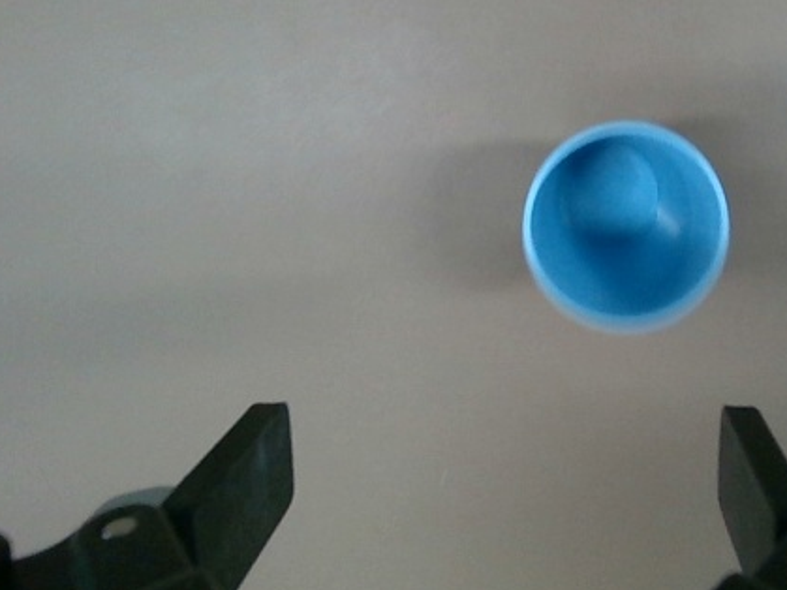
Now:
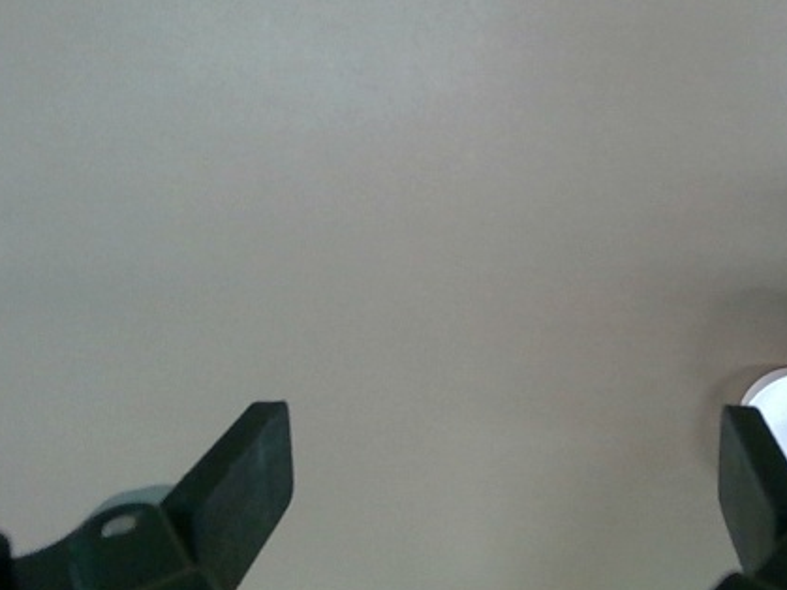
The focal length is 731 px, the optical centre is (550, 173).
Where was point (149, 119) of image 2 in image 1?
out of view
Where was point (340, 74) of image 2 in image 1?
[181, 293]
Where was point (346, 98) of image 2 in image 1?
[194, 330]
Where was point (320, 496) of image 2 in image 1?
out of view
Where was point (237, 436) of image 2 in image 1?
on the gripper
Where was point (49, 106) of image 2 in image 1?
out of view
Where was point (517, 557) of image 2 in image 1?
out of view
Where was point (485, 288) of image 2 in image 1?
out of view
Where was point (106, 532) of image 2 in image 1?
on the gripper
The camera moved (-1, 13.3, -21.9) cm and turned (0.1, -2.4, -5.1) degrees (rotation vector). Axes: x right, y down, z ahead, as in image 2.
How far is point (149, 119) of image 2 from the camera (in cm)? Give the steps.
Match in image 1: out of view, so can't triangulate
Depth ≈ 63.1 cm
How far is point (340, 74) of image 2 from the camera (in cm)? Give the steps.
Match in image 1: (181, 293)
Lens distortion: small
Corrected for the turn = (181, 293) rotated by (-0.1, 2.4, 5.1) degrees = (210, 261)
Disparity in y = 261 - 74 = 187 px
Pixels from centre = 261 - 173 = 88 px
Depth = (focal length * move down - pixels from centre * move ahead) / disparity = (731 * 13.3 - 88 * (-21.9)) / 187 = (9722.3 - (-1927.2)) / 187 = 11649.5 / 187 = 62.3 cm
